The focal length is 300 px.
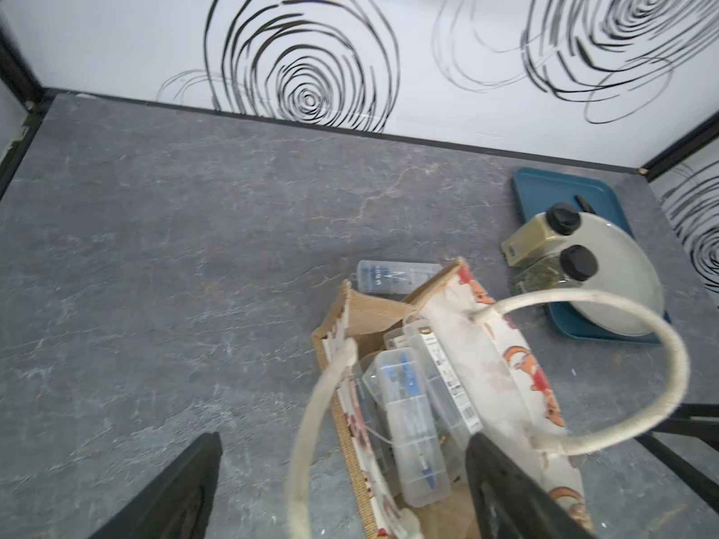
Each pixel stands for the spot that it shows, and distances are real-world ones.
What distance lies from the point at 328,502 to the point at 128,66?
63.2cm

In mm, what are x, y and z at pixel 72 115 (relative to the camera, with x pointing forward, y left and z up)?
(423, 423, 213)

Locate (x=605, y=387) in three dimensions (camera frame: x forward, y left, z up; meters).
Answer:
(0.445, -0.347, -0.157)

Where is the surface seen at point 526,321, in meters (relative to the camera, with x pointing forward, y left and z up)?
(0.461, -0.245, -0.072)

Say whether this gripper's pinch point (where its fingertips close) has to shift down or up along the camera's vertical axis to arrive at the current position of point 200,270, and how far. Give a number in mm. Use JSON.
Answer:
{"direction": "up", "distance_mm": 50}

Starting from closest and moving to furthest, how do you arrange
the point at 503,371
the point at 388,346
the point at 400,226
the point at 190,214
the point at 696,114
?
the point at 503,371 → the point at 388,346 → the point at 190,214 → the point at 400,226 → the point at 696,114

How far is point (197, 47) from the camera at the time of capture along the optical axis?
44.5 centimetres

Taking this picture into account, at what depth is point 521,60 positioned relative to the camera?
503mm

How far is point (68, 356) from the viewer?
1.000 feet

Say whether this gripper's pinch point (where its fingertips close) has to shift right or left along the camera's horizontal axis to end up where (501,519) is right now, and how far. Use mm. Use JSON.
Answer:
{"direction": "right", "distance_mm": 41}

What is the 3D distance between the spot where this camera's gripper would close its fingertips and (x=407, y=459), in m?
0.20

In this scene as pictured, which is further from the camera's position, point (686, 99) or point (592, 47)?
point (686, 99)

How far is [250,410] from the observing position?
32.6cm

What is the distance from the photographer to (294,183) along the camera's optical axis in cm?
46.7

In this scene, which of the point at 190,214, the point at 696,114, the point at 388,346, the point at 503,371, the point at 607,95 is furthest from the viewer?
the point at 696,114

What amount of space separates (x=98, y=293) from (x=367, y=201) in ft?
1.22

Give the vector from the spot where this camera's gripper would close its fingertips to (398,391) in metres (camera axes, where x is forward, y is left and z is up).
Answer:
(0.190, -0.041, -0.056)

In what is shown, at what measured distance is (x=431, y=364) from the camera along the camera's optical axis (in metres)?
0.28

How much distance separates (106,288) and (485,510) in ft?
1.39

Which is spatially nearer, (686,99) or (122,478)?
(122,478)

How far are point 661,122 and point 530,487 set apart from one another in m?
0.83

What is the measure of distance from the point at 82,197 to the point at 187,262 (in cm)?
16.5

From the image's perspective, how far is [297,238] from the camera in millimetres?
428

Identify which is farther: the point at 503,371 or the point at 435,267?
the point at 435,267

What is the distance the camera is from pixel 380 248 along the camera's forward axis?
0.45m

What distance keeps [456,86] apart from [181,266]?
513mm

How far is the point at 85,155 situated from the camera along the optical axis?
40.3 centimetres
